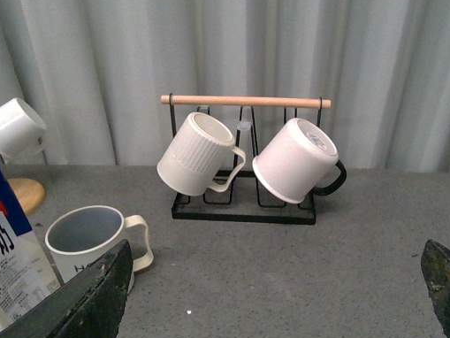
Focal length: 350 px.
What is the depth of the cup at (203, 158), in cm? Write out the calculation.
Physical size ~ 11.3 cm
Edges: (181, 192), (225, 126)
Apparent size = sqrt((225 - 181)**2 + (192 - 126)**2) = 79 px
Depth = focal length * physical size / apparent size = 350 * 11.3 / 79 = 50.1 cm
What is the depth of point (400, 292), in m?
0.431
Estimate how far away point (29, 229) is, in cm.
32.3
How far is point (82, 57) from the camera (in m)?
0.591
